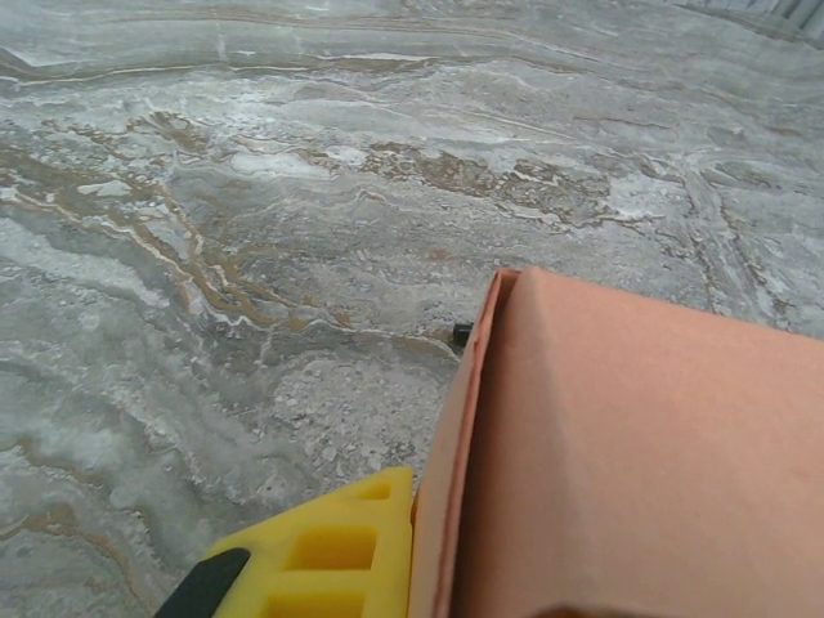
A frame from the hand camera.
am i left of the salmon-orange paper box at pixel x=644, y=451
Yes
